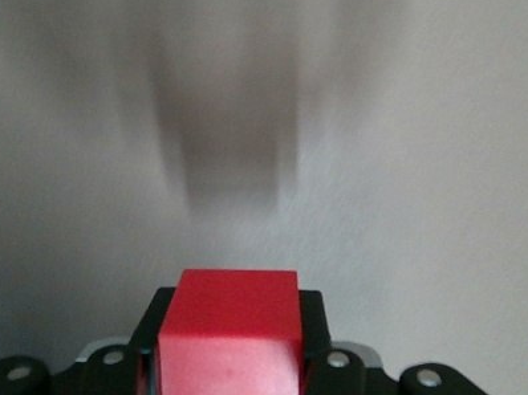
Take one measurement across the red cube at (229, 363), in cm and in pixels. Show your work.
Real span ≈ 3.2 cm
Edge pixels: (159, 363), (301, 363)
Span in the image = 301 - 159 = 142 px
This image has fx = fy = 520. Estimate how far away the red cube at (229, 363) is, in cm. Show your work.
Depth = focal length * real span / span in the image = 520 * 3.2 / 142 = 11.7 cm
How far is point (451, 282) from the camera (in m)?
0.223
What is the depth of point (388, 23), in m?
0.181
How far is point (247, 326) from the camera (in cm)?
11.5
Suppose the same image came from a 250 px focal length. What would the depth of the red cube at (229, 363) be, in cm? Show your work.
Depth = focal length * real span / span in the image = 250 * 3.2 / 142 = 5.6 cm
